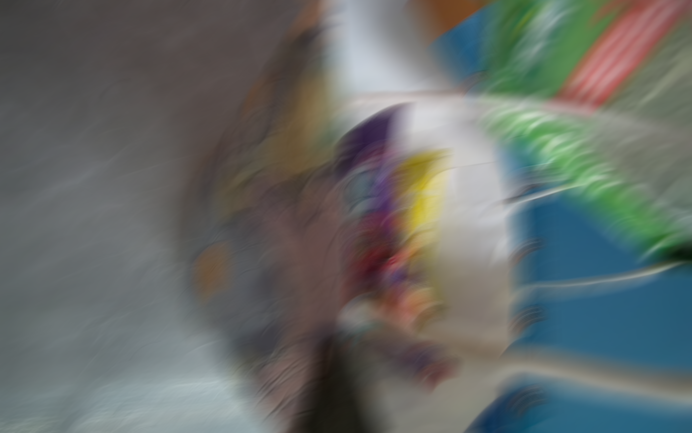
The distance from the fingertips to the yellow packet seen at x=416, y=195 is 166 mm.
